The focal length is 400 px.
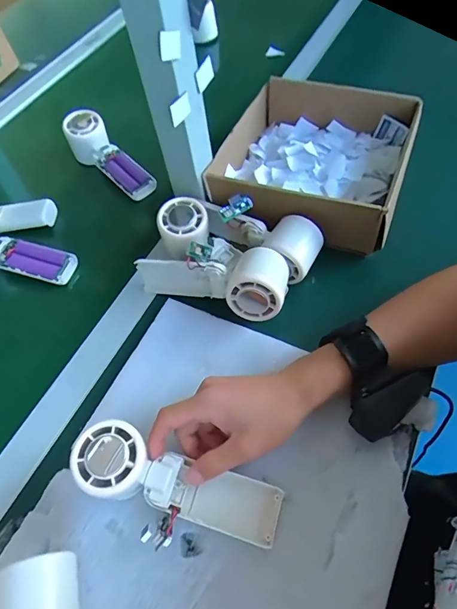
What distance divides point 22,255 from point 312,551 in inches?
17.24

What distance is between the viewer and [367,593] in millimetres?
288

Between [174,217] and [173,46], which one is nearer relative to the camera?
[173,46]

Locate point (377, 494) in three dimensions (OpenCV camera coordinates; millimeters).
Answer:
(120, 153, 321)

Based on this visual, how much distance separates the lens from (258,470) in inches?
13.47

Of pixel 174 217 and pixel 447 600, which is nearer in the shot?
pixel 447 600

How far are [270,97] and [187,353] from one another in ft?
1.24

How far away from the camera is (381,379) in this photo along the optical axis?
335 mm

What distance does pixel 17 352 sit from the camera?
2.752 ft

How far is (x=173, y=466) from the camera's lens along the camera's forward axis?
0.33 m

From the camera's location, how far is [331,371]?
323 millimetres

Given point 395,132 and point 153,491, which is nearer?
point 153,491

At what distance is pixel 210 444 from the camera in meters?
0.35

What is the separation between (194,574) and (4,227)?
1.539 ft

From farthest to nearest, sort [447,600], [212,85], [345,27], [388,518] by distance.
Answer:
1. [212,85]
2. [345,27]
3. [388,518]
4. [447,600]

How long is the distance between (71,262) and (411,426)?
0.41 m

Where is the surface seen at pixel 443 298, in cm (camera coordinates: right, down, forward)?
(19.9, -0.5, 36.9)

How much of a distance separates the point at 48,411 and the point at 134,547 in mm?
149

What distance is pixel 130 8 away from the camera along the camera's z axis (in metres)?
0.32

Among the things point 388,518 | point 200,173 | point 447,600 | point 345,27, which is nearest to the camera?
point 447,600

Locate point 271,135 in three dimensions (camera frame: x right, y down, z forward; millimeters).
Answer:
(61, -238, 563)

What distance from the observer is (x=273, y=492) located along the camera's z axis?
0.32m

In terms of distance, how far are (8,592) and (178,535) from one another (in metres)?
0.12
